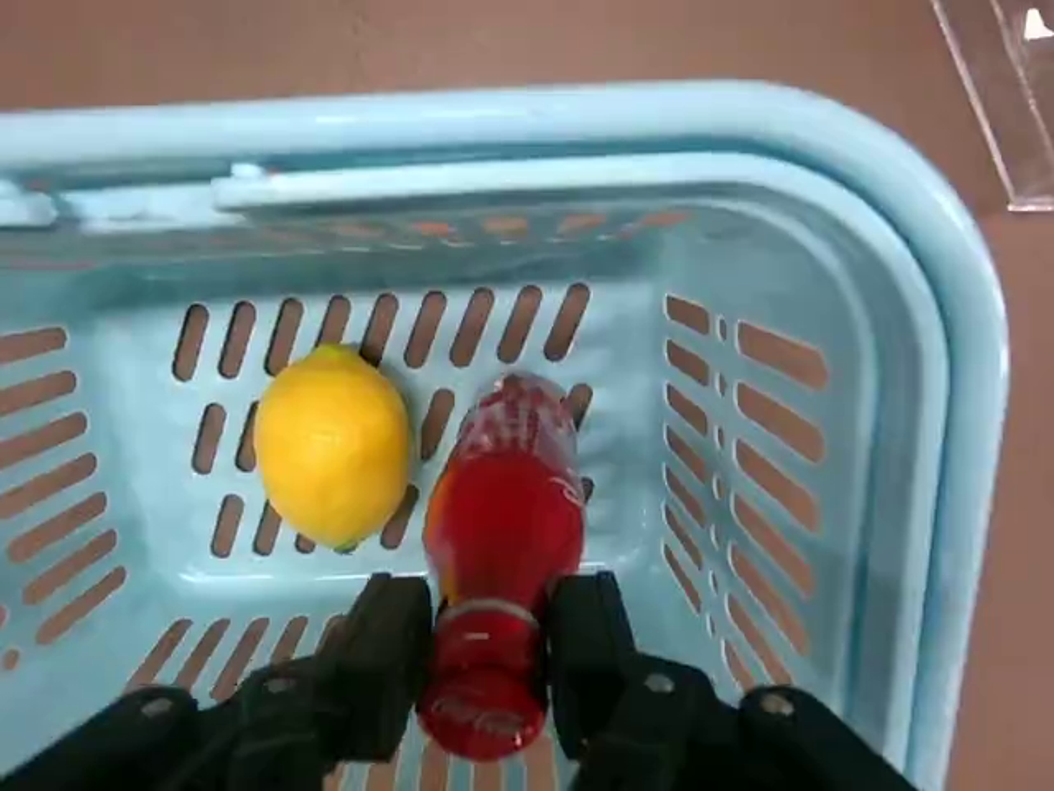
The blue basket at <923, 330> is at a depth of 0.12 m.
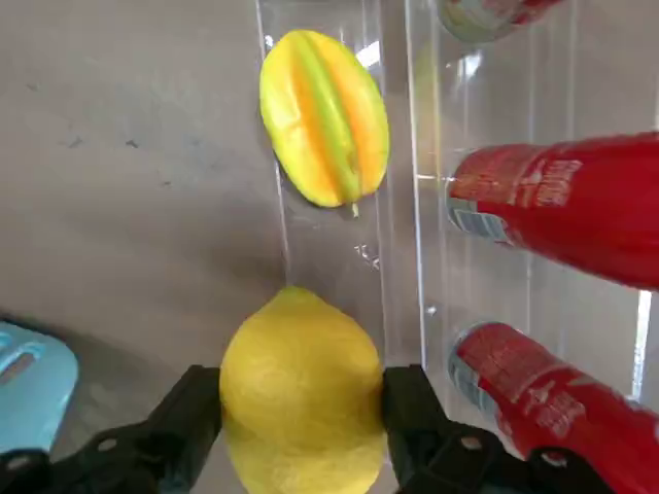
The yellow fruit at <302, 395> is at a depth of 0.12 m.
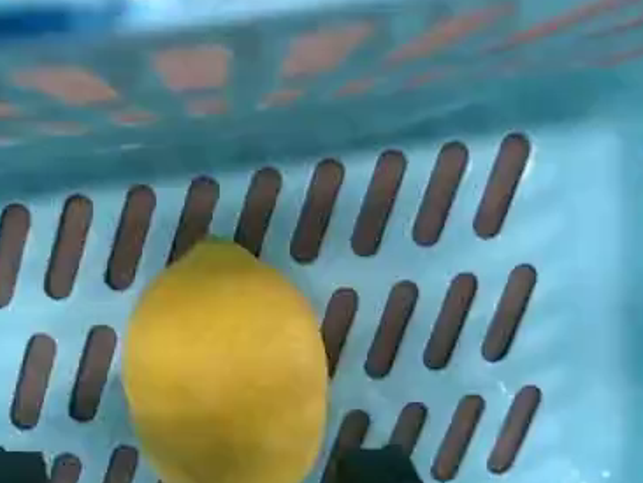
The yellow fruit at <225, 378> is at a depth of 0.19 m.
